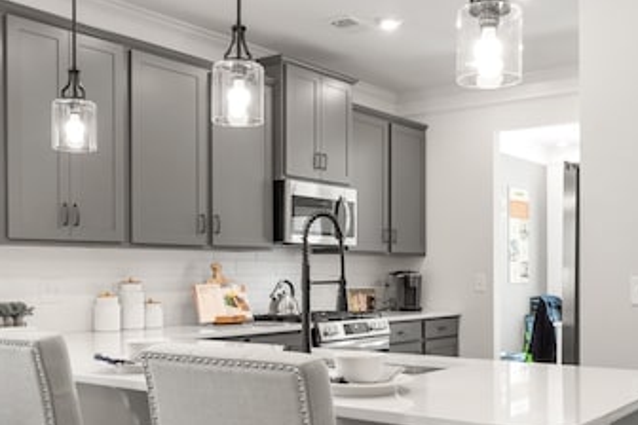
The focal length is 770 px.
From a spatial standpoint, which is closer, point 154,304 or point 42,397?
point 42,397

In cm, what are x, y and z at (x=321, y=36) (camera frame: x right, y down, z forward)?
(2, -109, 490)

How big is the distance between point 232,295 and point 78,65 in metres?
1.62

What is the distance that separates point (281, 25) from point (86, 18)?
1129 mm

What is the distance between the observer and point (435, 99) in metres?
6.16

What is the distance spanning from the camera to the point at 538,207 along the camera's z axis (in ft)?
24.1

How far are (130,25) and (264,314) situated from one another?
1.94 meters

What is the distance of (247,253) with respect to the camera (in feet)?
16.5

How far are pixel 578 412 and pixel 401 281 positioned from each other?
455cm

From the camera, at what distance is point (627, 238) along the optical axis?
3.38 meters

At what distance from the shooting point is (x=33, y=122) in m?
3.55

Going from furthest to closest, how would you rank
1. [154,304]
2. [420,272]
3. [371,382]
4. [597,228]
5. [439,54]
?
[420,272] → [439,54] → [154,304] → [597,228] → [371,382]

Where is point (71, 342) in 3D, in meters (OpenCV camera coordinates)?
(-1.11, 0.59, 3.48)

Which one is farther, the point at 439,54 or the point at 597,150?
the point at 439,54

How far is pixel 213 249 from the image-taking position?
4.52 meters

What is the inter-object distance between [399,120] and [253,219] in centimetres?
183

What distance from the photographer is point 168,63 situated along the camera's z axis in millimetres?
4215

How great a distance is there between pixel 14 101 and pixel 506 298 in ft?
14.2

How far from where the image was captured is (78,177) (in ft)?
12.2

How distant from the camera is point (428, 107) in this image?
6223mm

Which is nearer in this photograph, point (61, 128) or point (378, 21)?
point (61, 128)

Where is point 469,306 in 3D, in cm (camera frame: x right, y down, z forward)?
(118, 73, 590)

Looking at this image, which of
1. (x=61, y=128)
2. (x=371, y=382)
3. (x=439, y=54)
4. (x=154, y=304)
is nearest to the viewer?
(x=371, y=382)
